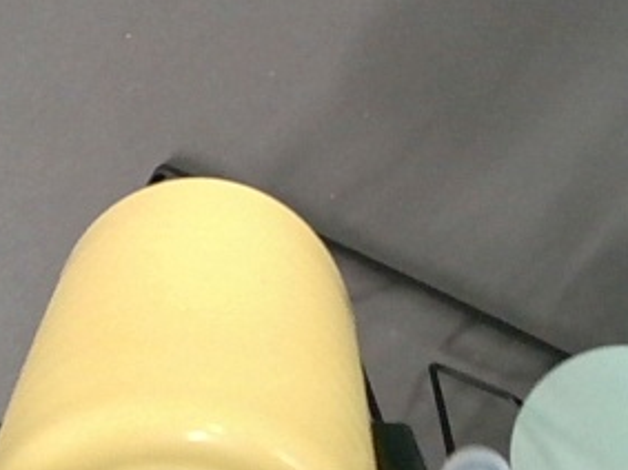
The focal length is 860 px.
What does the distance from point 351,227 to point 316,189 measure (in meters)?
0.023

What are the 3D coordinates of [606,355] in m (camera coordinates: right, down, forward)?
(0.101, 0.042, 0.315)

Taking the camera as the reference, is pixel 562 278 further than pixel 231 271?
Yes

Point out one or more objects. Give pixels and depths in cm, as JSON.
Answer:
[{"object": "cup", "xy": [169, 460], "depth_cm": 11.2}]

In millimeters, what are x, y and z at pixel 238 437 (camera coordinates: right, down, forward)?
(-10, 26, 114)

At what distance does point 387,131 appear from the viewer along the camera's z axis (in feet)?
1.182

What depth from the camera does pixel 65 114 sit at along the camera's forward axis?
0.346 m

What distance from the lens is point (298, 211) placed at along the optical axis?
1.202ft

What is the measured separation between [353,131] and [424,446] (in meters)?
0.148

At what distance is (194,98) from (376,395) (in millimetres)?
155

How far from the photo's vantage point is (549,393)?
31.6cm

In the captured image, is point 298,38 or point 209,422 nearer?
point 209,422

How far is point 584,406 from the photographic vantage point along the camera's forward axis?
29.8 cm

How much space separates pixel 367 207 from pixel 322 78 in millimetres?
58

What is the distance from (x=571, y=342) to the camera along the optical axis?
39.3cm

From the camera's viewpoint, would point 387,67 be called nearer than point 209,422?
No

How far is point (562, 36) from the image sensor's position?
14.02 inches

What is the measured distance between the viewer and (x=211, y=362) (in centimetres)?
12.7
